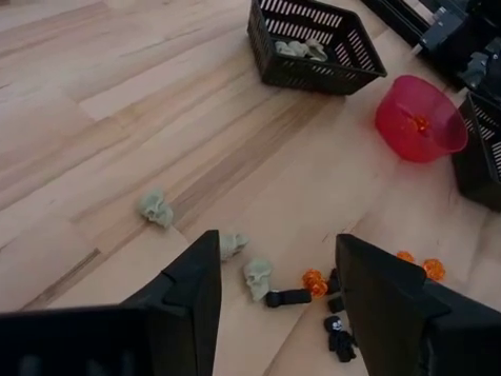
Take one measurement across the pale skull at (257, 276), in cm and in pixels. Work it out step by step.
Actual size ≈ 3.1 cm
Edge pixels: (257, 258), (257, 300)
Apparent size = 300 - 258 = 42 px
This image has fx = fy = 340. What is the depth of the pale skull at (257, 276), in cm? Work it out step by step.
Distance = focal length * actual size / apparent size = 340 * 3.1 / 42 = 25.1 cm
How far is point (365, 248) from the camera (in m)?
0.094
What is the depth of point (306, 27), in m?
0.439
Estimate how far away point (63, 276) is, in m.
0.221
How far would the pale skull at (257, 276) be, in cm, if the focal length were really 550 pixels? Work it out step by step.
Distance = focal length * actual size / apparent size = 550 * 3.1 / 42 = 40.6 cm
